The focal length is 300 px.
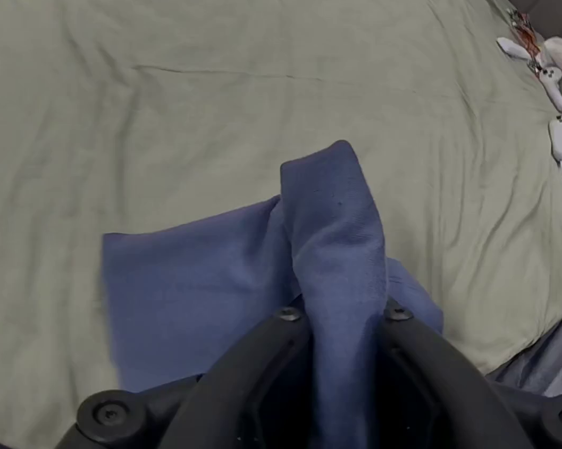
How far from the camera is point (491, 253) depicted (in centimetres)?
28.2

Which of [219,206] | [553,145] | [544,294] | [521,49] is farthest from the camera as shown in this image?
[521,49]

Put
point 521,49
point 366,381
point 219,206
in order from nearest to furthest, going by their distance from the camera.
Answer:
point 366,381 < point 219,206 < point 521,49

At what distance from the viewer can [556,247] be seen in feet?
1.012

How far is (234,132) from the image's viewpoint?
0.265 m

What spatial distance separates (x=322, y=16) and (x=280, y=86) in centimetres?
16.2

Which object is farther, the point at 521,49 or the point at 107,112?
the point at 521,49

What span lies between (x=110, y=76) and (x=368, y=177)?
280mm

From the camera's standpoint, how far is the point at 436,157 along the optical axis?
0.307 metres

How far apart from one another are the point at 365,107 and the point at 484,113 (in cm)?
21.9

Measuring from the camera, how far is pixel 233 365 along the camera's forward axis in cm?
7.6

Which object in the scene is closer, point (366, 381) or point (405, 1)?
point (366, 381)

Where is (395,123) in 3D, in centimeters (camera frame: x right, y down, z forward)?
(12.8, -11.4, 30.9)

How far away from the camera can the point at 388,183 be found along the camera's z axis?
0.281m

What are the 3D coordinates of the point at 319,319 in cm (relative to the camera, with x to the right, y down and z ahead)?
(1.1, 3.1, 9.5)

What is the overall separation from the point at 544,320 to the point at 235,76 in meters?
0.464

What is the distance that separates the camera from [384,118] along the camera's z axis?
1.012 ft

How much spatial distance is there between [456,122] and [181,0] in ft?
1.331

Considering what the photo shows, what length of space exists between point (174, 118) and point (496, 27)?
0.754m

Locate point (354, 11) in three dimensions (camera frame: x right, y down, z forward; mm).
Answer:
(101, -323, 369)

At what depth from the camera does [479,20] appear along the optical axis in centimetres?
47.0

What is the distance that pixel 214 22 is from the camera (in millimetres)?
302

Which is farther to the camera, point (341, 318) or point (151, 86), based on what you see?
point (151, 86)
